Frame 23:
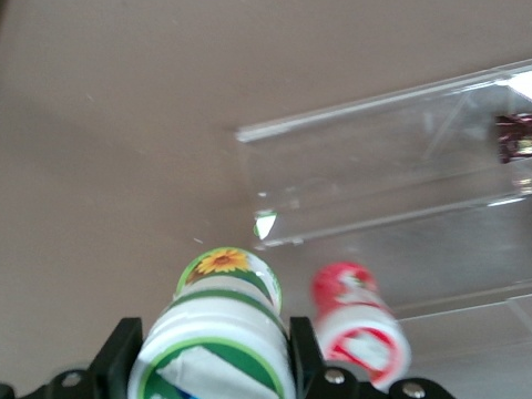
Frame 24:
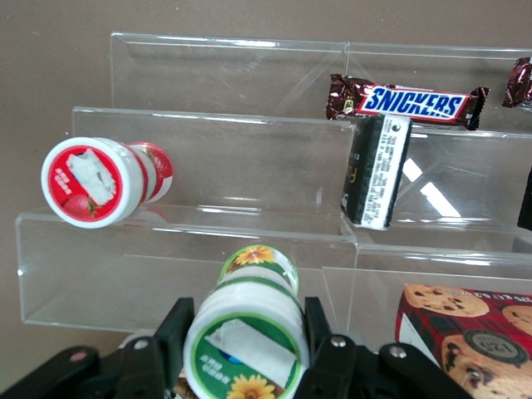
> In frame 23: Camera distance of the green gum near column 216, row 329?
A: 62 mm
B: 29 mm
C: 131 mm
C
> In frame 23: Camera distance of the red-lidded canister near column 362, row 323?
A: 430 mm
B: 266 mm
B
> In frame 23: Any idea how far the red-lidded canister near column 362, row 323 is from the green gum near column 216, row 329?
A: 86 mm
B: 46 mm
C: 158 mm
C
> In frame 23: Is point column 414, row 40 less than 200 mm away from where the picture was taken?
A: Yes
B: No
B
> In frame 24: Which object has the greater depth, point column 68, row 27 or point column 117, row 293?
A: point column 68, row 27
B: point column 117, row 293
A
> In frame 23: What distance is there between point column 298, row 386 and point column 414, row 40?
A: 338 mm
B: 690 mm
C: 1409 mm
A
